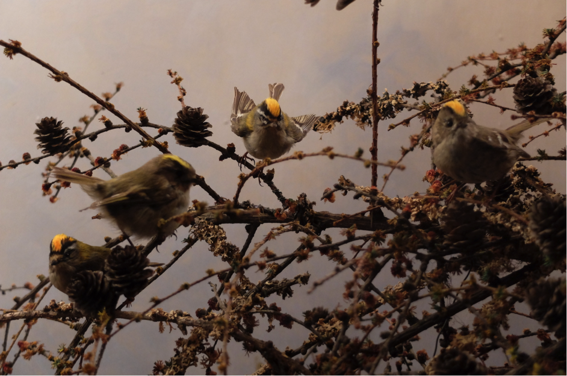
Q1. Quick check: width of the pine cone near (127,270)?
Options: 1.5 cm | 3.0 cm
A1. 3.0 cm

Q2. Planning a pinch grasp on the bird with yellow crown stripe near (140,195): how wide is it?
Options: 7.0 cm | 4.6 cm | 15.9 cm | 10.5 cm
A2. 4.6 cm

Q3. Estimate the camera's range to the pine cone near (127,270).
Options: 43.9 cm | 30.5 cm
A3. 30.5 cm

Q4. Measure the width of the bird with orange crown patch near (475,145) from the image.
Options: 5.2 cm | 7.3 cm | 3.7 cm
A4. 3.7 cm

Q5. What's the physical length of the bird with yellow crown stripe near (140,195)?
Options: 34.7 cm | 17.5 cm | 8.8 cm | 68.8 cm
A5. 8.8 cm

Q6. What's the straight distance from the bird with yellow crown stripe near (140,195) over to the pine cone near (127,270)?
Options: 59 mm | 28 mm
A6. 59 mm

